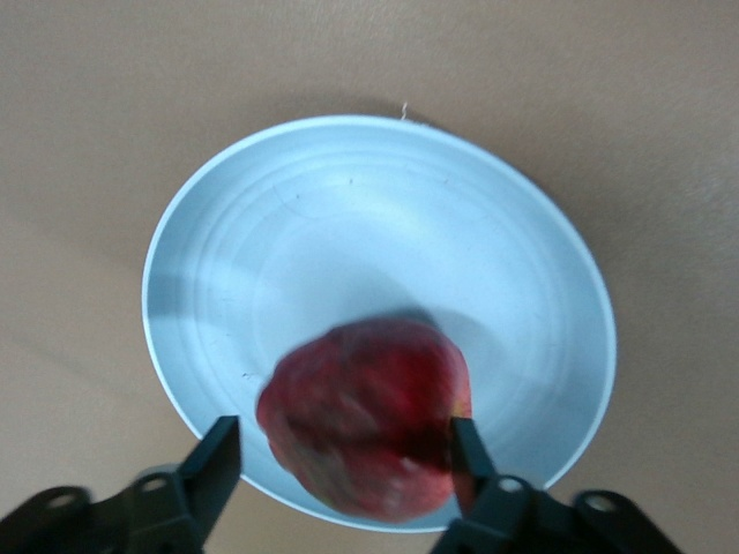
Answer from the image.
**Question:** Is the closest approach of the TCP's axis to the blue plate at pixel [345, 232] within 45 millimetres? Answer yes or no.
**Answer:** No

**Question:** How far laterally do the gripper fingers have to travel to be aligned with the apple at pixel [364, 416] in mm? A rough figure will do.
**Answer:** To be in line with the apple at pixel [364, 416], the fingertips should slide 7 millimetres to the right.

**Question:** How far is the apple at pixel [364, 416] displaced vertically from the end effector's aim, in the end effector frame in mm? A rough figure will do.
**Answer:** The vertical component of the apple at pixel [364, 416]'s offset from the gripper axis, in the wrist image, is 19 millimetres up.

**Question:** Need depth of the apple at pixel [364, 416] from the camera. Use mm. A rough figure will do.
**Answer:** The range from the camera to the apple at pixel [364, 416] is 148 millimetres.

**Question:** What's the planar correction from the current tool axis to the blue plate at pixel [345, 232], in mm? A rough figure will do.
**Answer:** To center the blue plate at pixel [345, 232] on the tool axis, the gripper moves 1 millimetre to the left and 81 millimetres up.

